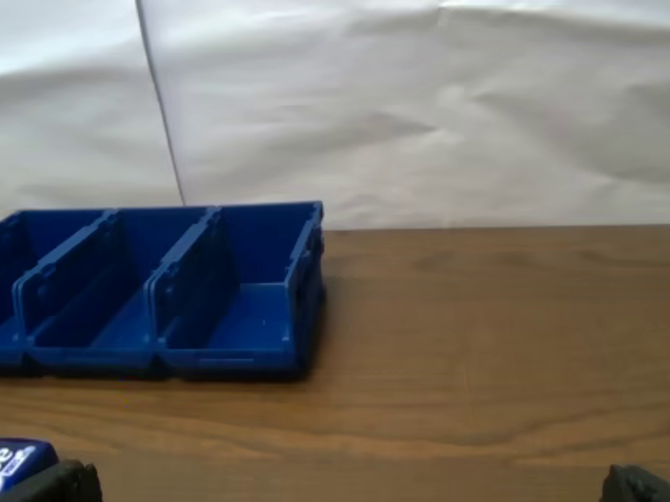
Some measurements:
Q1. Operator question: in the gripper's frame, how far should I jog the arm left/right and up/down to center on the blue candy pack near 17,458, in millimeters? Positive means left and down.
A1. [195, 148]

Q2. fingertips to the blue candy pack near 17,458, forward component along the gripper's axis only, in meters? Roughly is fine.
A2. 0.15

